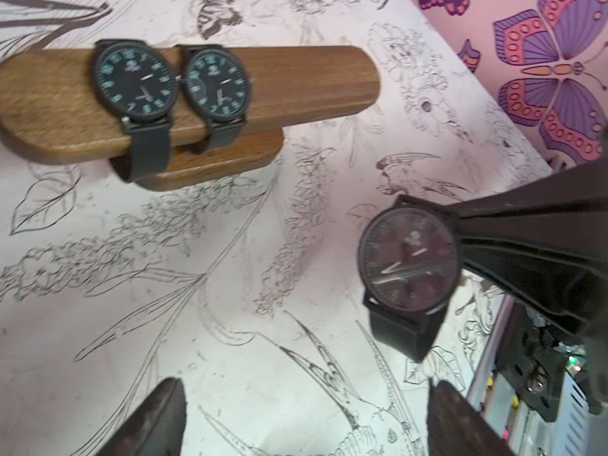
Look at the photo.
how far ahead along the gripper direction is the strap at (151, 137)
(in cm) approx. 12 cm
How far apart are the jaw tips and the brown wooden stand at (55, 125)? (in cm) approx. 16 cm
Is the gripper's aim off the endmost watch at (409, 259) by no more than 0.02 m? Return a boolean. false
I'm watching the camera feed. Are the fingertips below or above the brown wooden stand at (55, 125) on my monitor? below
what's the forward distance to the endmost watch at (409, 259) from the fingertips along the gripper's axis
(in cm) approx. 6 cm
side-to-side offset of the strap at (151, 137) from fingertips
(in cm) 8 cm to the left
